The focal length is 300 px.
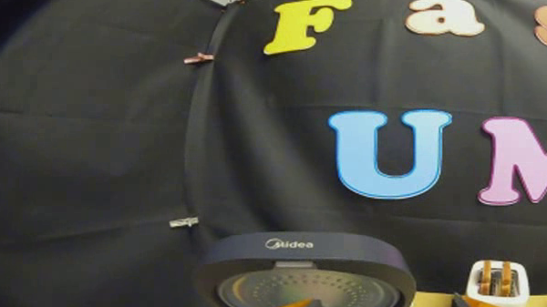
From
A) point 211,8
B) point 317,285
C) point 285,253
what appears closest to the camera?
point 285,253

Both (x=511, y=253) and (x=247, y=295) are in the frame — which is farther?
(x=511, y=253)

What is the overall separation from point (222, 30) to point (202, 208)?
0.752m

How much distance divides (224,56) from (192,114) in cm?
25.6

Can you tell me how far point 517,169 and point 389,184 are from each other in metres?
0.356

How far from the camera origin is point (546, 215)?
48.3cm

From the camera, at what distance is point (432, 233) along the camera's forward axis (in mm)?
662

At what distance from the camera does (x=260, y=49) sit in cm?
94.7

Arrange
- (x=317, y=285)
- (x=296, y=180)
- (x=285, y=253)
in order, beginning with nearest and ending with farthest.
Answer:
(x=285, y=253), (x=317, y=285), (x=296, y=180)

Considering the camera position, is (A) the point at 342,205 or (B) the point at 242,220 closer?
(A) the point at 342,205

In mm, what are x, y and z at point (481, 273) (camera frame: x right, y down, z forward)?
(420, 292, 443)

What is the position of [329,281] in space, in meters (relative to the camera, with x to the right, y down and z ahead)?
(0.053, 0.159, 0.288)

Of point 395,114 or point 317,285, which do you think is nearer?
point 317,285

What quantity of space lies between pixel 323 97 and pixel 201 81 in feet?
1.606

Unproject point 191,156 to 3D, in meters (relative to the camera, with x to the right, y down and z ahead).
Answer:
(-0.304, 0.004, 1.044)

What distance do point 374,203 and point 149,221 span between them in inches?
29.53

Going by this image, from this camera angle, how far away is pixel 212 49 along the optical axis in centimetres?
106.0

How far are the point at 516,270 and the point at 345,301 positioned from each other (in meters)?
0.449

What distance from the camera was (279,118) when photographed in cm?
90.2

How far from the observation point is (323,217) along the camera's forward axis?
0.830 m

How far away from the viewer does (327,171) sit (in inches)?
32.27

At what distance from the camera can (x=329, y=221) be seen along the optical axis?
82.0cm

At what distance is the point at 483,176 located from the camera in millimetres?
592
